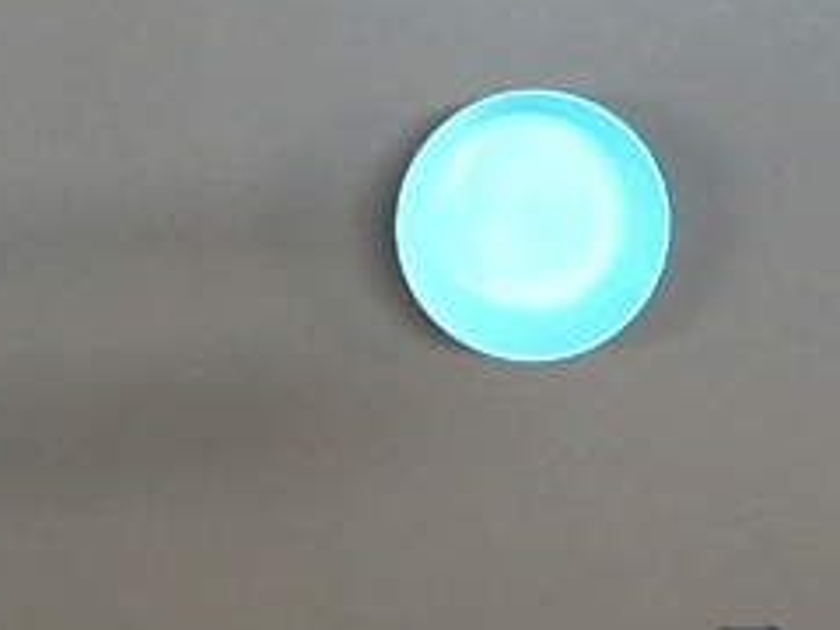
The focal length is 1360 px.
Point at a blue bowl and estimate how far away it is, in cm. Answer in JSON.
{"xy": [533, 232], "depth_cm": 63.0}
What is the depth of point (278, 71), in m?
0.63
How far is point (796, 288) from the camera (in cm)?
63.9
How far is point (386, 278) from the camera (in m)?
0.64
